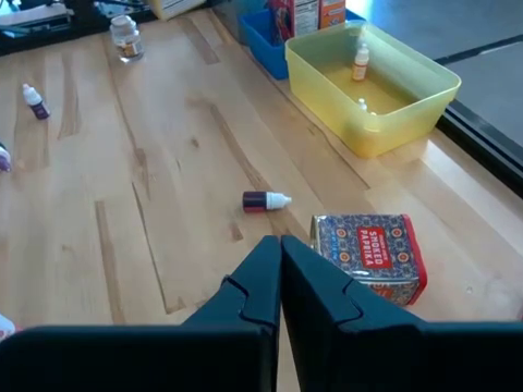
Would the test x < width / 2 evaluate to true for the yellow tray at [408, 88]? no
Suppose the planner flips the frame vertically. Which side, left or right, holds the yellow tray at [408, 88]? right
